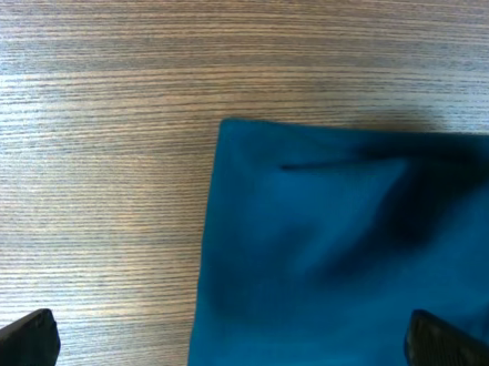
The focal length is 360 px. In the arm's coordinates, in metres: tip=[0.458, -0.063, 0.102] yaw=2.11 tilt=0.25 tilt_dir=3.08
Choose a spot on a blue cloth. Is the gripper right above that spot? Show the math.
Blue cloth: at (373, 225)
Going straight down, the gripper lands at: (203, 210)
Offset right in the picture ≈ 0.099 m
Offset up in the picture ≈ -0.009 m
Picture right, in the arm's axes = (cos(yaw), sin(yaw)) = (cos(2.11), sin(2.11)) = (-0.513, 0.858)
Picture up, in the arm's axes = (-sin(yaw), cos(yaw)) = (-0.858, -0.513)
Move = offset right * picture right + offset up * picture up = 0.099 * (-0.513, 0.858) + (-0.009) * (-0.858, -0.513) = (-0.043, 0.090) m
New position = tip + move = (0.458, -0.063) + (-0.043, 0.090) = (0.415, 0.027) m
Distance to move = sqrt((-0.043)^2 + 0.090^2) = 0.100 m
Lined up (within 0.02 m)? 0.100 >= 0.02, so no
